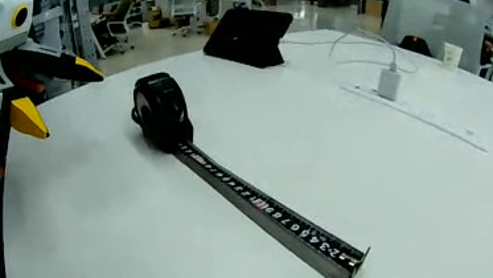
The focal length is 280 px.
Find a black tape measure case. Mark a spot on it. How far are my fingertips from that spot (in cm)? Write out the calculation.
Where the fingertips would meet: at (258, 276), depth ~ 12.5 cm
Black tape measure case: at (164, 110), depth ~ 30.7 cm
Ahead = object depth - fingertip depth = 30.7 - 12.5 = 18.2 cm
Right of the fingertips ~ -10.2 cm
Down from the fingertips ~ -10.5 cm
Straight-line distance = sqrt(ahead**2 + right**2 + down**2) = sqrt(18.2**2 + (-10.2)**2 + (-10.5)**2) = 23.4 cm
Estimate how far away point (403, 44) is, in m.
0.971
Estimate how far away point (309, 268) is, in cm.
19.7
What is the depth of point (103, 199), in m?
0.261
